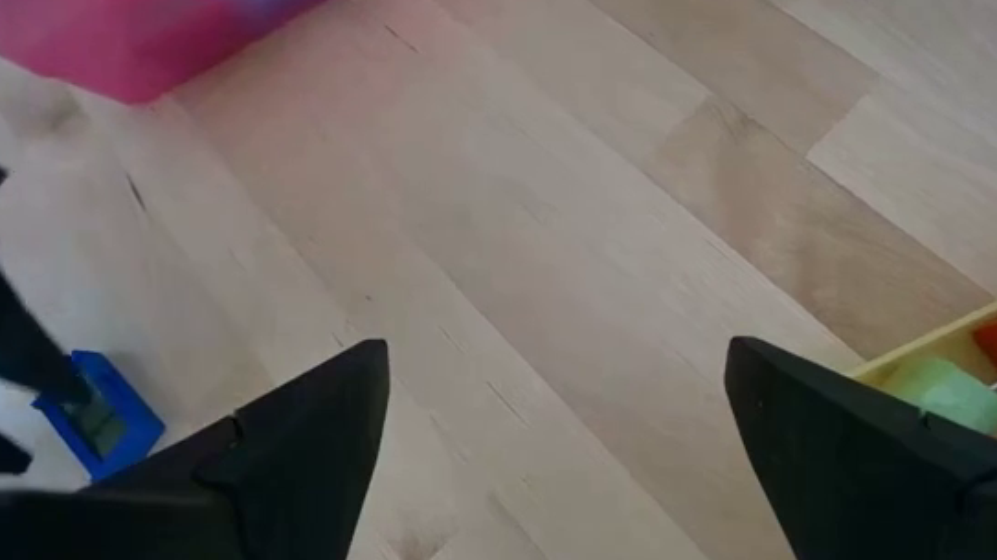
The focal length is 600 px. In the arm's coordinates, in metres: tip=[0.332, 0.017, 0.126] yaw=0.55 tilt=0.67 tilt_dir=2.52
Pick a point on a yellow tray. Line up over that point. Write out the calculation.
Yellow tray: pixel (946, 342)
Going straight down, the gripper lands at: (639, 399)
Offset right in the image ≈ 0.109 m
Offset up in the image ≈ 0.019 m
Image right, in the arm's axes = (cos(yaw), sin(yaw)) = (cos(0.55), sin(0.55)) = (0.853, 0.523)
Image up, in the arm's axes = (-sin(yaw), cos(yaw)) = (-0.523, 0.853)
Move = offset right · image right + offset up · image up = 0.109 · (0.853, 0.523) + 0.019 · (-0.523, 0.853) = (0.083, 0.073) m
Goal = tip + move = (0.332, 0.017) + (0.083, 0.073) = (0.415, 0.090) m
Length of the move = √(0.083² + 0.073²) = 0.111 m
Lined up already (within 0.02 m)? 0.111 ≥ 0.02, so no
